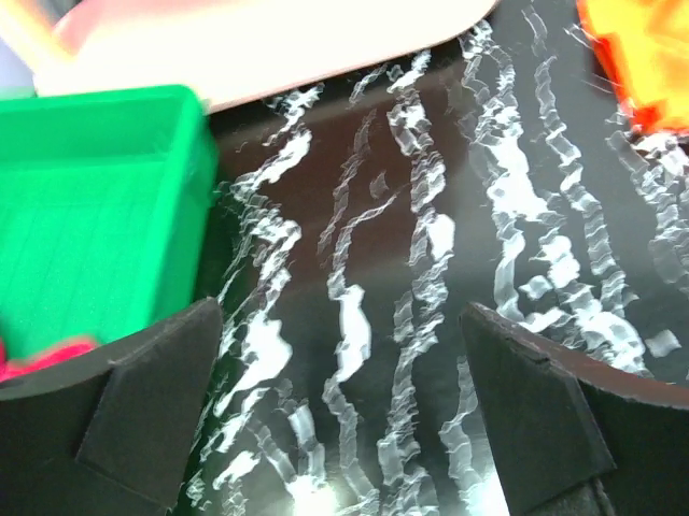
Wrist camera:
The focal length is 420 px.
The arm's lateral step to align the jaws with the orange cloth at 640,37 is 21.2 centimeters to the right.
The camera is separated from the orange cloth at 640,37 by 29.9 centimeters.
